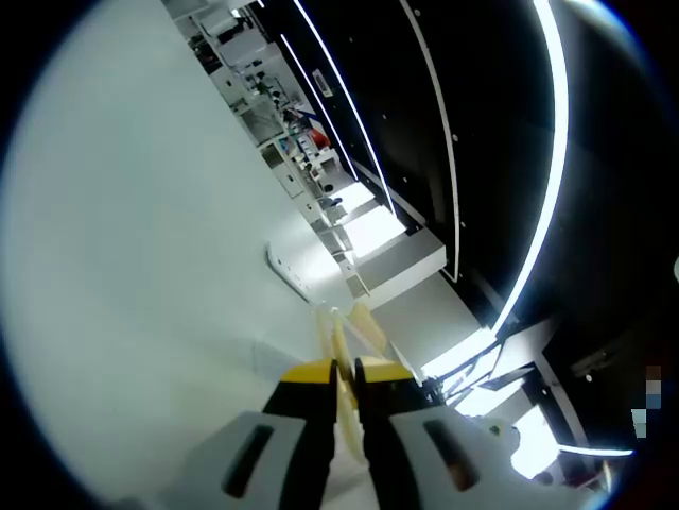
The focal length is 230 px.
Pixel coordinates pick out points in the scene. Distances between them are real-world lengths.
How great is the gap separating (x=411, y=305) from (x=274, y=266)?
18.483 ft

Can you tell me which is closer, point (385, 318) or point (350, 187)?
point (385, 318)

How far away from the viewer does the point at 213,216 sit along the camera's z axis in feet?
0.79

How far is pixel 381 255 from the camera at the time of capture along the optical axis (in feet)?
17.00

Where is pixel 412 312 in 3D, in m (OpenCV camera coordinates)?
(1.757, 1.479, 5.377)

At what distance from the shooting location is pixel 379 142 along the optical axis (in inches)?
184.82

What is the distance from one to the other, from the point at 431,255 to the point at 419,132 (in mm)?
2627

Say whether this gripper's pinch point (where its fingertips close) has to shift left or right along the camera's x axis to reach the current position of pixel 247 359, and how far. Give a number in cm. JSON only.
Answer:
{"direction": "left", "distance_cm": 8.1}

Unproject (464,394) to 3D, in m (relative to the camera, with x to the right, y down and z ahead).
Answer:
(0.942, 1.087, 1.299)

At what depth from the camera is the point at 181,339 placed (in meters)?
0.11

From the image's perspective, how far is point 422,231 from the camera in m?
5.13

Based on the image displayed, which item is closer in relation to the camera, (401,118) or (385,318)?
(401,118)

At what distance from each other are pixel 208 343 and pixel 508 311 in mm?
4058

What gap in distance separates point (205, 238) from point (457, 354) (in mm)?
5541

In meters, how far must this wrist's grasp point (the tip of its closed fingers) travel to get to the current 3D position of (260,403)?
0.10

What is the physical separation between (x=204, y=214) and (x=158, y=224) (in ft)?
0.28

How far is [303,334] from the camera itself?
1.040 feet

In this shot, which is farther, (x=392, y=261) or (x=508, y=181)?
(x=392, y=261)

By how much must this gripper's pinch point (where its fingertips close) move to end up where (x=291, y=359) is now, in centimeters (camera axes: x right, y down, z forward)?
(-5.8, 7.2, 11.3)

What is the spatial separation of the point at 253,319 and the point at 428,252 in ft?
16.11

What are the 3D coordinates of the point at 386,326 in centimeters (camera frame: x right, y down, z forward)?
(110.4, 182.1, 539.6)

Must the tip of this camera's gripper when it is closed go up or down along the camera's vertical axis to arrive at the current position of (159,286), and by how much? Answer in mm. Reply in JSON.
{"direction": "up", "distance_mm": 29}

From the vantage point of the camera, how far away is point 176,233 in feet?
0.52

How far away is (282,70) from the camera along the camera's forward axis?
560.3 centimetres

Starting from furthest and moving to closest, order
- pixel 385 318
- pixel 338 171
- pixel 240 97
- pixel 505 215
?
pixel 338 171 → pixel 385 318 → pixel 505 215 → pixel 240 97

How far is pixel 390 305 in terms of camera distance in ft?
18.68

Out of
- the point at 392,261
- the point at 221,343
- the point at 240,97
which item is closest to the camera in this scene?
the point at 221,343
